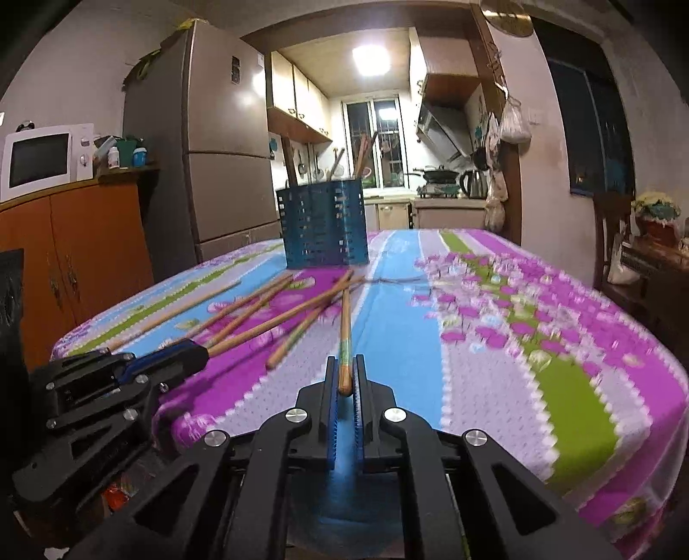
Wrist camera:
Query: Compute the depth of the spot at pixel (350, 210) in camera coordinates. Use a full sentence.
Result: The estimated depth of the spot at pixel (350, 210) from the camera is 40 centimetres.
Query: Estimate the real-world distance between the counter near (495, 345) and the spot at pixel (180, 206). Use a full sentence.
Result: The distance separating the counter near (495, 345) and the spot at pixel (180, 206) is roughly 106 centimetres.
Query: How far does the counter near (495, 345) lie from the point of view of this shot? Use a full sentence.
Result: The depth at the counter near (495, 345) is 17 centimetres.
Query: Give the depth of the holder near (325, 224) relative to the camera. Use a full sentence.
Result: The depth at the holder near (325, 224) is 41 centimetres.
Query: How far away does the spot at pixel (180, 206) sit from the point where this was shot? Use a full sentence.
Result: Measured from the camera, the spot at pixel (180, 206) is 84 centimetres away.
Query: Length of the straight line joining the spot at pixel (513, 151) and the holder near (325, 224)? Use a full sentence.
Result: In the real scene, the spot at pixel (513, 151) and the holder near (325, 224) are separated by 129 centimetres, point to point.
